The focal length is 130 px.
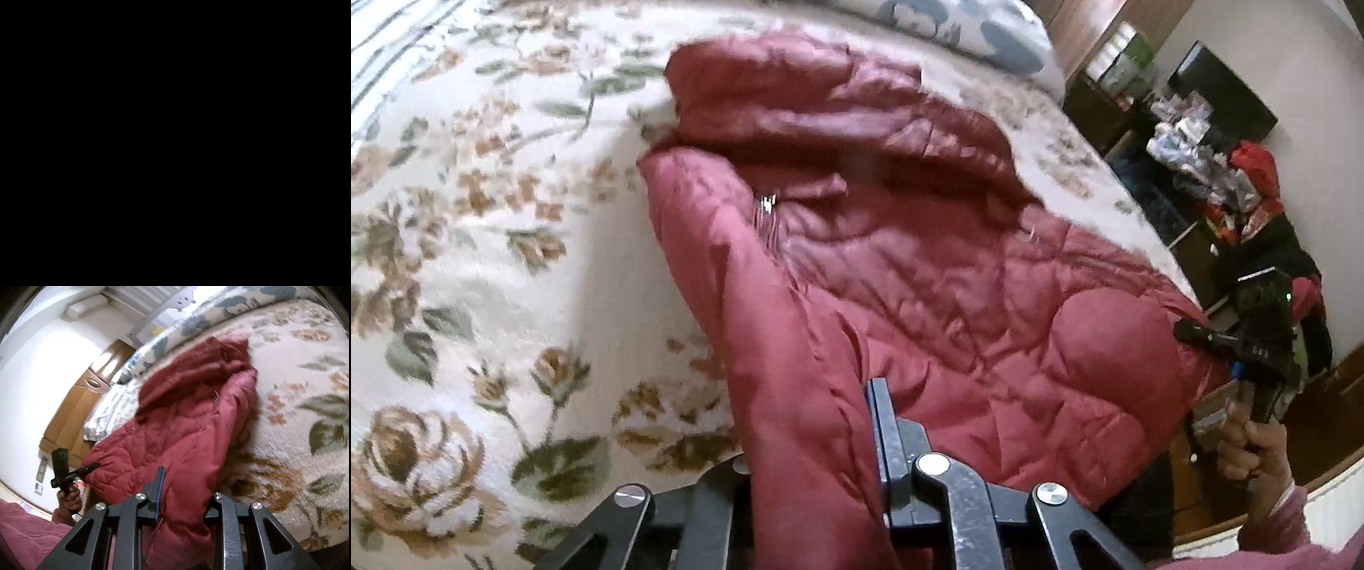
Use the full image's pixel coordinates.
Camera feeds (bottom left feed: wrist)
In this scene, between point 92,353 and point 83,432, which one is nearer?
point 83,432

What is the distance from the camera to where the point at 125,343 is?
1.573 meters

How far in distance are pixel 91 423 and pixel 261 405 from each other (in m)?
1.296

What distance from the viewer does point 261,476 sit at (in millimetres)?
166

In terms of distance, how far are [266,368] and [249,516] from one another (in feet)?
1.091

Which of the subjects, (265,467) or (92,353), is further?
(92,353)

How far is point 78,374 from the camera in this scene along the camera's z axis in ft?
3.687

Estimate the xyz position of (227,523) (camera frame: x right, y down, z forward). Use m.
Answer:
(0.027, 0.046, 0.057)

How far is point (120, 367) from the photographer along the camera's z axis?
4.841 ft

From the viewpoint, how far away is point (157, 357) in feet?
3.293

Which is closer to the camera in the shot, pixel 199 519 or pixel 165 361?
pixel 199 519

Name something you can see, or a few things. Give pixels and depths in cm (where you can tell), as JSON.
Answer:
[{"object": "striped pillow", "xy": [102, 417], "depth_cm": 109.1}, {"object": "wooden headboard", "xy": [72, 426], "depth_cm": 102.0}, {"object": "jacket", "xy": [185, 426]}]

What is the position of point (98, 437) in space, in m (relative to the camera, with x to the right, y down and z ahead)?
(-0.701, 0.010, 1.060)

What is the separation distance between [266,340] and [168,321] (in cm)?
152.3

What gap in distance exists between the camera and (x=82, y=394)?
1.117 m

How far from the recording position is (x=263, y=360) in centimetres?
26.4

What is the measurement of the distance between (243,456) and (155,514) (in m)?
0.180

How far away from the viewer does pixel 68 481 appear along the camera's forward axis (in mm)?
278
